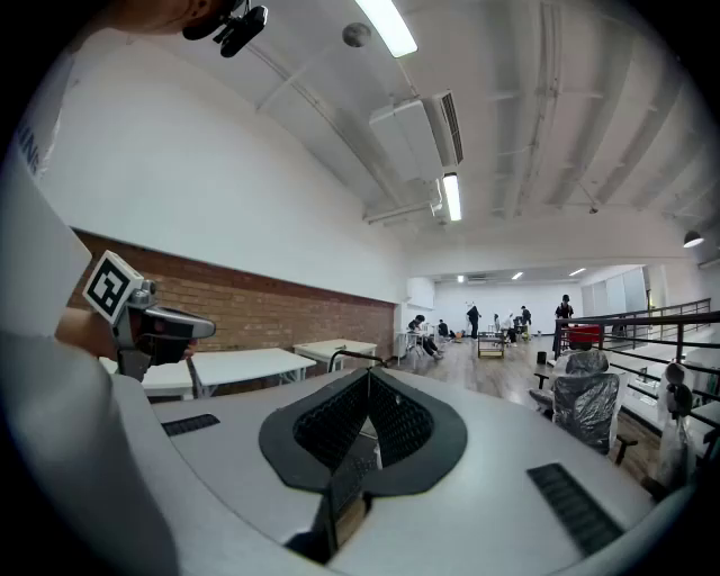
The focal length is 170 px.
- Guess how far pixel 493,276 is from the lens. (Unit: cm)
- about 524.7 centimetres
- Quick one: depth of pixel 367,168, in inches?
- about 80.7 inches
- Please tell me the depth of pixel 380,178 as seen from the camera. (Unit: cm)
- about 233.5 centimetres
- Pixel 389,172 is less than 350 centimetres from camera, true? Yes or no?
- yes
